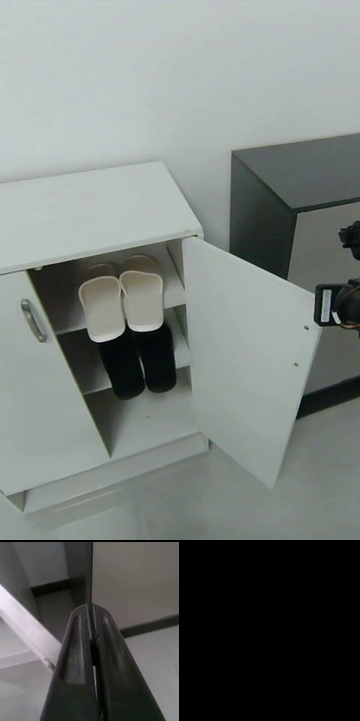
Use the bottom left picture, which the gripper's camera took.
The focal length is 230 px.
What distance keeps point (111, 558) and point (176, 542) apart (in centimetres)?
12.6

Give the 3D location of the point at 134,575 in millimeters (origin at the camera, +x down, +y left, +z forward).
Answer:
(-121, -96, 510)

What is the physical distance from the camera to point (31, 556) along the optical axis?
2.584 ft

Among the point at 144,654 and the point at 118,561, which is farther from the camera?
the point at 144,654

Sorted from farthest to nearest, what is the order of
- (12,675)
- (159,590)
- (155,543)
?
(12,675) → (159,590) → (155,543)

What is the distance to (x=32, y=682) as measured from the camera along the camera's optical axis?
96.2 cm

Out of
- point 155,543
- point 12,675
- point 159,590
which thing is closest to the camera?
point 155,543

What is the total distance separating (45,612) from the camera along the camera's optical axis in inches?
40.55

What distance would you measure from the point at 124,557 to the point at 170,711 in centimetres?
72.2

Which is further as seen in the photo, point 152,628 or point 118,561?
point 152,628

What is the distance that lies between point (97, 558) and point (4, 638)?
1.850 feet

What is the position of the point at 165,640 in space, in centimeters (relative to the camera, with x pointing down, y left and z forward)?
(3.6, -31.9, 102.2)

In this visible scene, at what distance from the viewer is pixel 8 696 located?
94.4 centimetres

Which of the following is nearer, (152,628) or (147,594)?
(147,594)

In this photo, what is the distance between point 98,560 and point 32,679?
684mm

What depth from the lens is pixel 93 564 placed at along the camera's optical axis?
42.9cm

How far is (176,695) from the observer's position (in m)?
0.962

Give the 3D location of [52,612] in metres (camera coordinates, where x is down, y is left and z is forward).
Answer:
(-0.086, 0.167, 1.030)

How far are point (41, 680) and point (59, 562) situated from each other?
480 millimetres

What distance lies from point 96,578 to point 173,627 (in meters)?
0.666

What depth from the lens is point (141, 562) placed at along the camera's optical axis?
0.469m

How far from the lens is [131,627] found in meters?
0.908

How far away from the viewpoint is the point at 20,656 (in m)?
0.950
